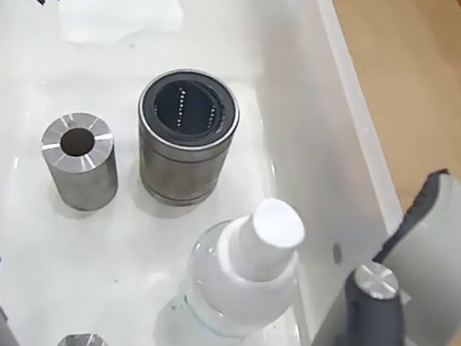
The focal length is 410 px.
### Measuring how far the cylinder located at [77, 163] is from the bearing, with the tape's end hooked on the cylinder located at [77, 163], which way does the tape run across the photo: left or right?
Right.

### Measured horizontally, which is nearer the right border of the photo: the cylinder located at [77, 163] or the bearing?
The bearing.

